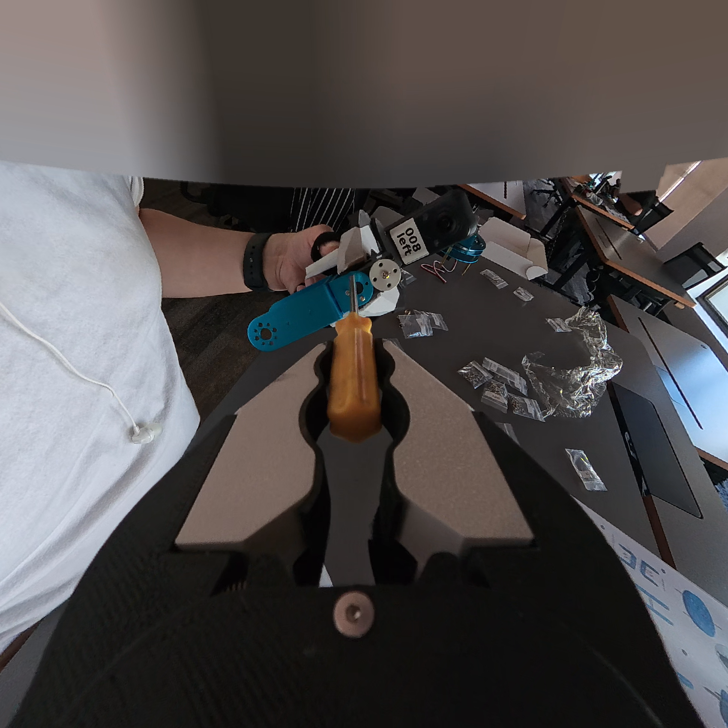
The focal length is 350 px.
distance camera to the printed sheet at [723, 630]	40 centimetres
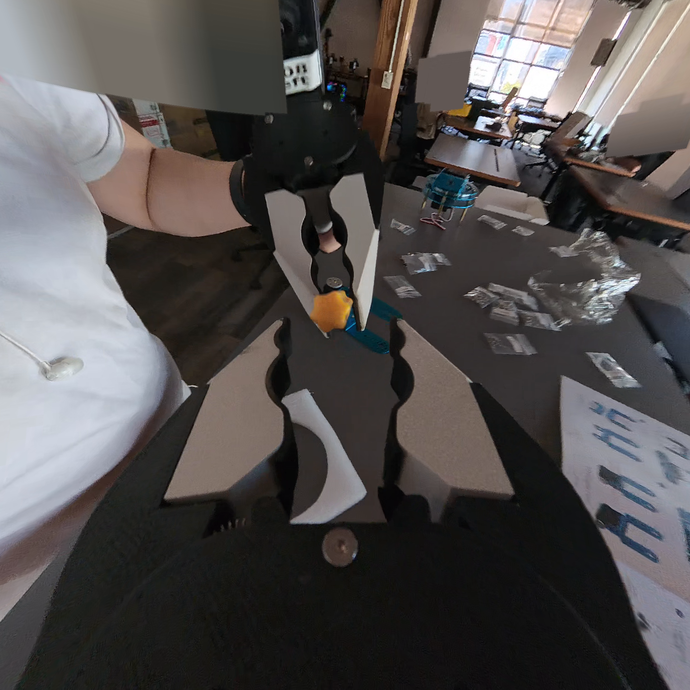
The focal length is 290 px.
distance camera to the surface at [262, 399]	9 centimetres
